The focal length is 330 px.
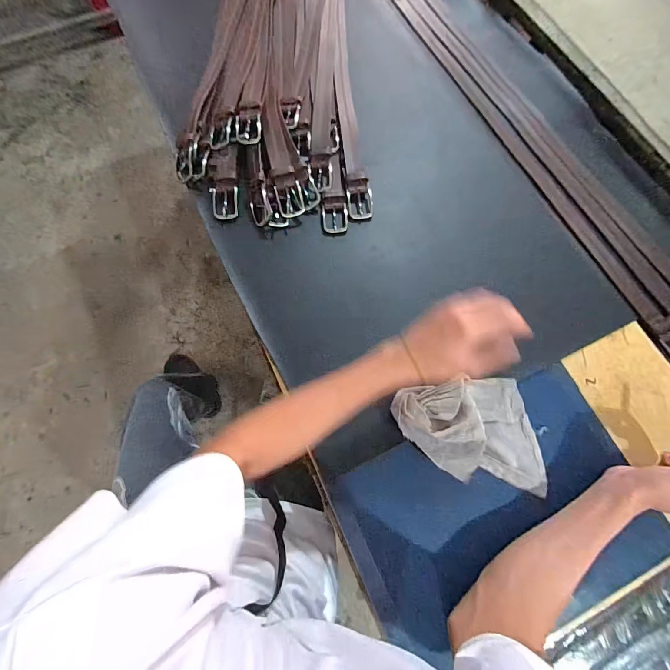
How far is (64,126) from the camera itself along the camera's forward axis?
1.77 m

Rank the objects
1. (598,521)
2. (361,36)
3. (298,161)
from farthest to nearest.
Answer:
(361,36)
(298,161)
(598,521)

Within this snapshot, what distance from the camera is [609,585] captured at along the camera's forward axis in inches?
16.82

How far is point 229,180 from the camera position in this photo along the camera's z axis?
0.59 meters

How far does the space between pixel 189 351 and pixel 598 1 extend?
5.060 feet

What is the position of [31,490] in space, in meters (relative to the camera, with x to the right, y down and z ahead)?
(-1.121, 0.576, 1.226)

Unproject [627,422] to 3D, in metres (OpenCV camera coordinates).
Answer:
(0.429, 0.128, 0.487)

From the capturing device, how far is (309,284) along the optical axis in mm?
546

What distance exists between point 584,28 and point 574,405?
33.51 inches

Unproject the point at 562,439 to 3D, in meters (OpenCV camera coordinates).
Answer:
(0.327, 0.149, 0.476)

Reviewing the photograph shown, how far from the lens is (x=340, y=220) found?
0.58 meters

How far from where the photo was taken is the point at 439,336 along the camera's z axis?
36.6 centimetres

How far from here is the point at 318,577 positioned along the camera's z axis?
449mm

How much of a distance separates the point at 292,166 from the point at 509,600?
676mm

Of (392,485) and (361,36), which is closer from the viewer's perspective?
(392,485)

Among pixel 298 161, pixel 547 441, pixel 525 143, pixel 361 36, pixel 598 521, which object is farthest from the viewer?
pixel 361 36

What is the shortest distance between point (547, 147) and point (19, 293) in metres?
1.96

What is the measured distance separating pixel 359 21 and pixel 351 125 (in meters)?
0.33

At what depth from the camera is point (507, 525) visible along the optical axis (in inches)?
17.54

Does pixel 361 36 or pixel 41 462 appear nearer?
pixel 361 36

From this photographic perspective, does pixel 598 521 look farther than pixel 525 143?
No

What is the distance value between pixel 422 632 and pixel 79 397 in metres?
1.45

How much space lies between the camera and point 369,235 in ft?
1.91
